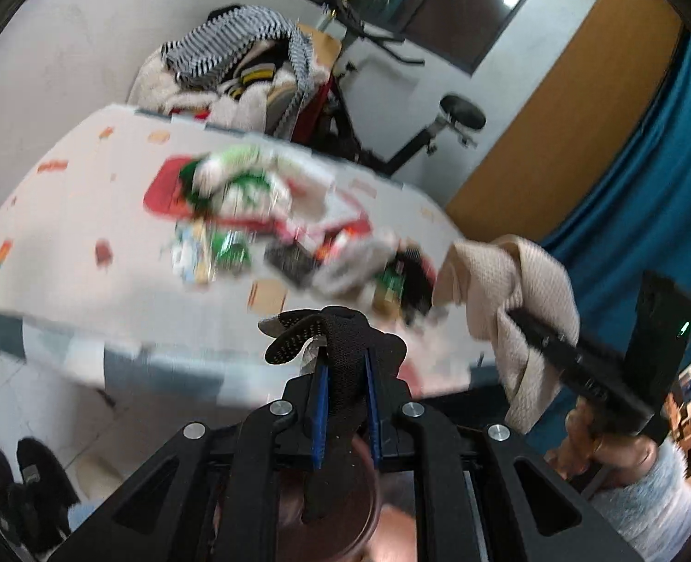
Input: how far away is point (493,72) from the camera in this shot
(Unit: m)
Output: Seen from the camera, point (493,72) lies at a depth of 0.93 metres.
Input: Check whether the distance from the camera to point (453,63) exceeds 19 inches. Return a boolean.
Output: true
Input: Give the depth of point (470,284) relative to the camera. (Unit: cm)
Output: Looking through the camera, point (470,284) is about 21 centimetres away.
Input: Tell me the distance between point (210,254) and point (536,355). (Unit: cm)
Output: The vector from point (210,254) to point (536,355) has a length of 34 centimetres.
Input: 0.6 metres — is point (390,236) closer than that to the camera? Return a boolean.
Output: true
